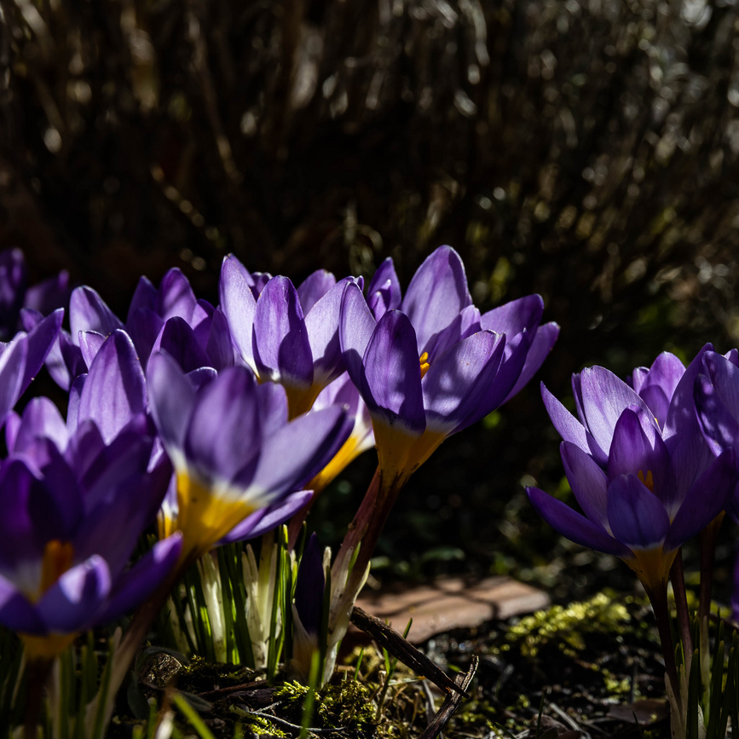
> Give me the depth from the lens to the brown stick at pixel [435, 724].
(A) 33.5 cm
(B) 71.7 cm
A
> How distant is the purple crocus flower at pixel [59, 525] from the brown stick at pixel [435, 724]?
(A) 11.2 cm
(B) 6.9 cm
A
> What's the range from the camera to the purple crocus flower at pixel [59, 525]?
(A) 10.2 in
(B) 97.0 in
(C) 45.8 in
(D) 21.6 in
A
